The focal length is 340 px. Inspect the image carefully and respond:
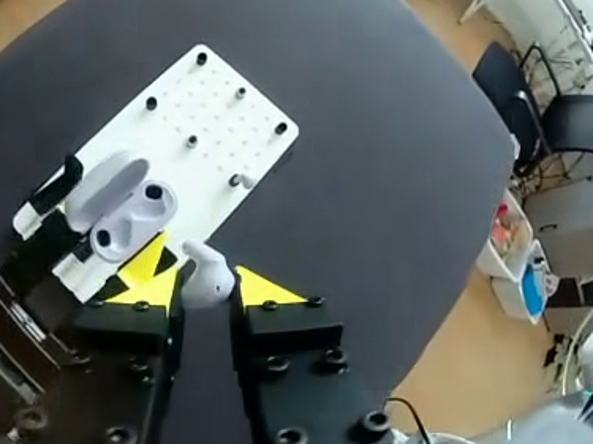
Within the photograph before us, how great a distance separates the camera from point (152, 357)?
0.239ft

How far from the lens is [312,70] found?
0.397 meters

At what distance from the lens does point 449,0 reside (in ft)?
5.671

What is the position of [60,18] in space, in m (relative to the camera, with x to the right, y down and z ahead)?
(-0.282, -0.244, 0.276)

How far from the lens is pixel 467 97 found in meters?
0.519

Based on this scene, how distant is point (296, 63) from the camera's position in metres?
0.389

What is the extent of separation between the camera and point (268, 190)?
36.1 cm

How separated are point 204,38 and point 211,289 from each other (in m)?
0.350

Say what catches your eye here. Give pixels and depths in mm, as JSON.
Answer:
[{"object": "earbud case", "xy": [125, 209], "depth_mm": 146}]

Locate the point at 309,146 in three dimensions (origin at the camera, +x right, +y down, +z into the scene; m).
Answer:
(0.016, -0.087, 0.385)

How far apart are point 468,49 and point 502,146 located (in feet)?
5.346

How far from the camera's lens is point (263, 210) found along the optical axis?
0.358 m

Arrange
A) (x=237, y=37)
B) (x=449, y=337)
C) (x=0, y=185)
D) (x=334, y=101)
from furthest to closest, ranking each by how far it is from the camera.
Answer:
(x=449, y=337), (x=334, y=101), (x=237, y=37), (x=0, y=185)

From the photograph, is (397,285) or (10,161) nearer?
(10,161)

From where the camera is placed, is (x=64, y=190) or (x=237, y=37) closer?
(x=64, y=190)

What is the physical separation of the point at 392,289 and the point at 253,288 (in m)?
0.352

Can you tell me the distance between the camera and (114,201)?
0.461 ft

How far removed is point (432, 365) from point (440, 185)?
123.5 cm
